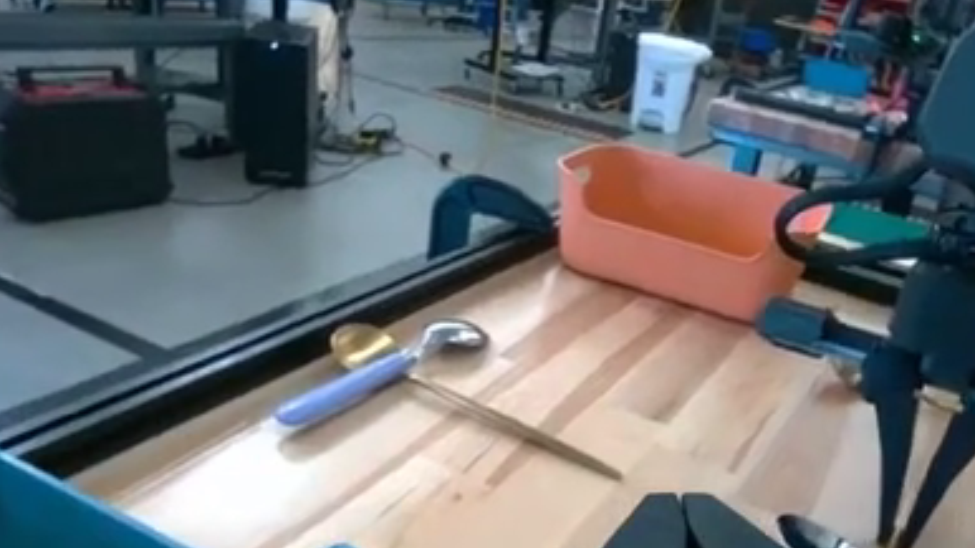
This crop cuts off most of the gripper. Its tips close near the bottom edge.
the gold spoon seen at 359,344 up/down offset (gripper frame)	74 millimeters down.
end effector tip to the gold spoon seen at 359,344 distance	372 millimeters.
